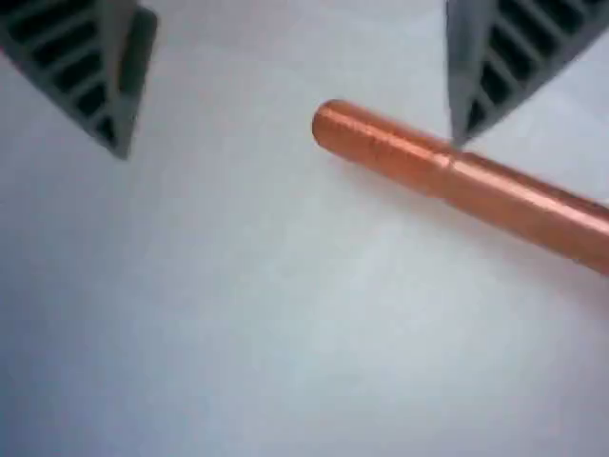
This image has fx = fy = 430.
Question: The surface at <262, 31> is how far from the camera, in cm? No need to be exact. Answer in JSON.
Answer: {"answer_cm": 15}

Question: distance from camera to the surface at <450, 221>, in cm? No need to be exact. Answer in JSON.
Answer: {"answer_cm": 18}

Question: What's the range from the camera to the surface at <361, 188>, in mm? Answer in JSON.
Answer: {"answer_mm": 171}

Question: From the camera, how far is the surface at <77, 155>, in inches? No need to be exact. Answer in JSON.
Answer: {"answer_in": 6}

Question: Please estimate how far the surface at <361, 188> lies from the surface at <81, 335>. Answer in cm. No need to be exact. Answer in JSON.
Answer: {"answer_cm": 13}

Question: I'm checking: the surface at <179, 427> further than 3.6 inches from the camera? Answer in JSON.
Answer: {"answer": true}

